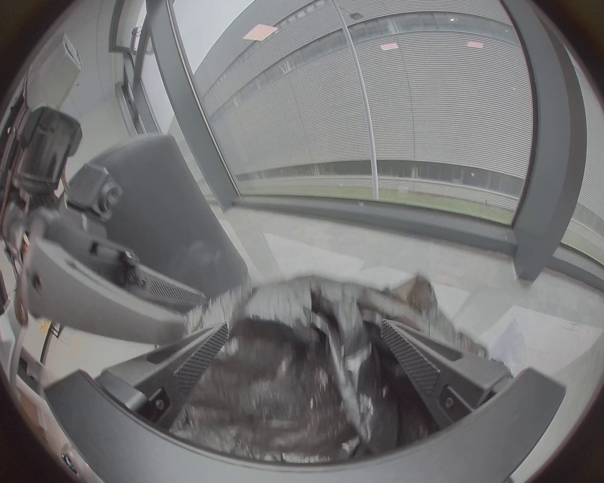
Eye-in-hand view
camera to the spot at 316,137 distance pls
Roughly 20.2 inches.
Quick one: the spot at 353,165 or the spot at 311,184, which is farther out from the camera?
The spot at 311,184.
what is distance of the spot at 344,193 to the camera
Roughly 23.6 inches.
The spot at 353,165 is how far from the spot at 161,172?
Roughly 20.8 inches.
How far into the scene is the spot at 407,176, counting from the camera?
Roughly 16.5 inches.
